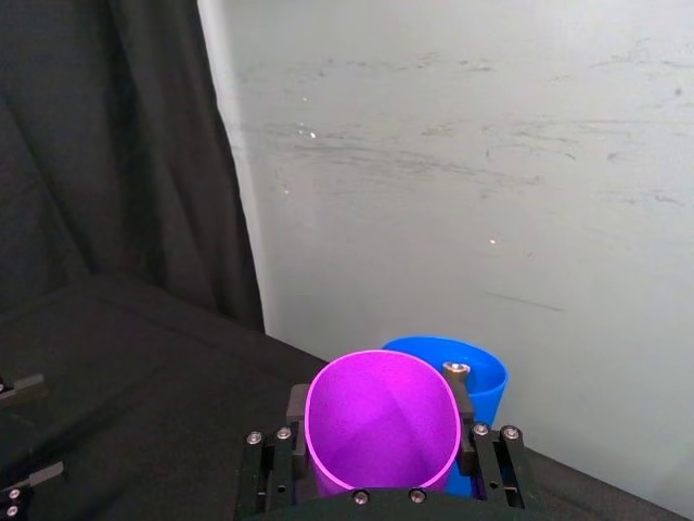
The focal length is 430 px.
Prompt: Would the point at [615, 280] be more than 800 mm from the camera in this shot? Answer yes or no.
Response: no

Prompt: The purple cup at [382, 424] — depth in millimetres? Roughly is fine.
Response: I'd say 167 mm.

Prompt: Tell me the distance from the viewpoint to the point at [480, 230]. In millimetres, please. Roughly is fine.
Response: It's about 621 mm away.

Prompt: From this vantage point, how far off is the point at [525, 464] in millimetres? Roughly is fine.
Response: Around 126 mm.

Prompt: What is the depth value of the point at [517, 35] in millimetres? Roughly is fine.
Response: Estimated at 487 mm.

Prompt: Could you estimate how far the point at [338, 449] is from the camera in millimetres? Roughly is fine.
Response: That's 168 mm.

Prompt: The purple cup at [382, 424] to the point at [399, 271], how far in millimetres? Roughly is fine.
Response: The distance is about 586 mm.

